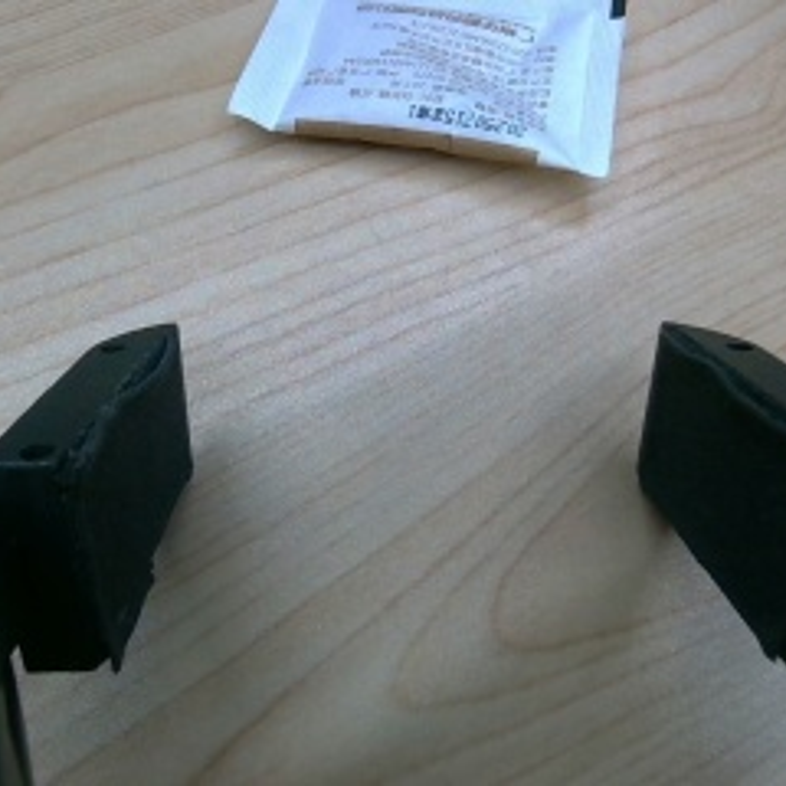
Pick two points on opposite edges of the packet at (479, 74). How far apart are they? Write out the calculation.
Real size ≈ 6.8 cm
Endpoints: (256, 51), (614, 89)
Apparent size = √((614 - 256)² + (89 - 51)²) = 360 px
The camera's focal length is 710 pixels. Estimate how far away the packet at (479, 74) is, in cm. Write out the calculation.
Depth = focal length × real size / apparent size = 710 × 6.8 / 360 = 13.4 cm
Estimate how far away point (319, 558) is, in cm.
9.9
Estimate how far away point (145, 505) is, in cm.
8.0
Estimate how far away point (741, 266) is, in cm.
12.1
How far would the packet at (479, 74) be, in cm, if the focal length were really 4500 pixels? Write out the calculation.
Depth = focal length × real size / apparent size = 4500 × 6.8 / 360 = 85.0 cm
